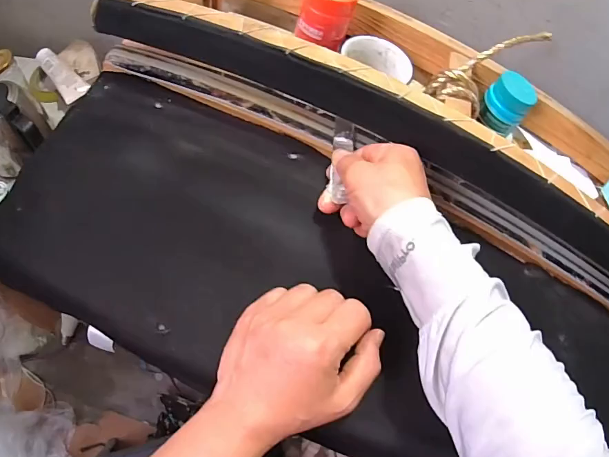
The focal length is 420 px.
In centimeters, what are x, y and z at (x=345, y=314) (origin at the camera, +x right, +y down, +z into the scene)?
(2.6, 5.5, 26.6)

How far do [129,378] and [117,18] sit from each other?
32.77 inches

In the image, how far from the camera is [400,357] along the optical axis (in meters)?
0.314

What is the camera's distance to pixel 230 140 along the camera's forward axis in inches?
14.78

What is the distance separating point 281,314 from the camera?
26.5 cm

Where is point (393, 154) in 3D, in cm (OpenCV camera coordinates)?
(6.6, -5.5, 30.4)

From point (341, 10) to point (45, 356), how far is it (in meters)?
0.949

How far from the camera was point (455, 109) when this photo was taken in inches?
13.02

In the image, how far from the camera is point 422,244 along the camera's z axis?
0.857ft

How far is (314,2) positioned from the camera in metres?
0.354

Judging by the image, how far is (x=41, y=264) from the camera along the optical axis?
29.7 centimetres

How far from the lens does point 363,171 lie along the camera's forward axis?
0.295 meters

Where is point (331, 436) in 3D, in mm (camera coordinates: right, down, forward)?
(25, 176, 330)

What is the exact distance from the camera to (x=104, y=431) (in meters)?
0.832
